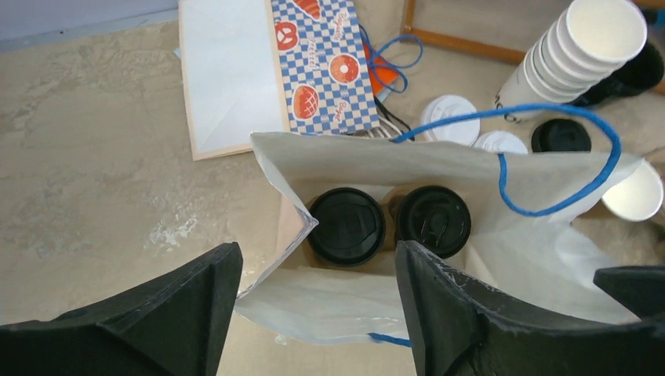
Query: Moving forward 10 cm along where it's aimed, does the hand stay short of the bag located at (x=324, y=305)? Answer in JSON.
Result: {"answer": false}
